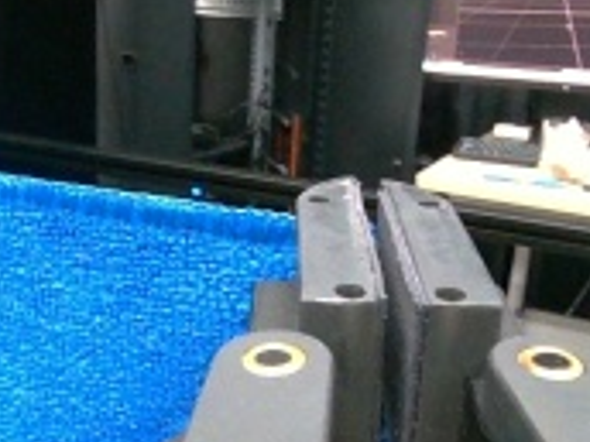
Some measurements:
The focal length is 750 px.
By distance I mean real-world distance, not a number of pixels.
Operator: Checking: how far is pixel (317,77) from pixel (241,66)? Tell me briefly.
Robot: Straight line: 0.22 m.
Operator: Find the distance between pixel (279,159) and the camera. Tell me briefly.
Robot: It's 2.10 m away.
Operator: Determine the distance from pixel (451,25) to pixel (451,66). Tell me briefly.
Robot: About 0.08 m, straight-line.
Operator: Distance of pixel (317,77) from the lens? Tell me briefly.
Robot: 1.98 m from the camera.
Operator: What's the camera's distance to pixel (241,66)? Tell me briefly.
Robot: Close to 2.04 m.
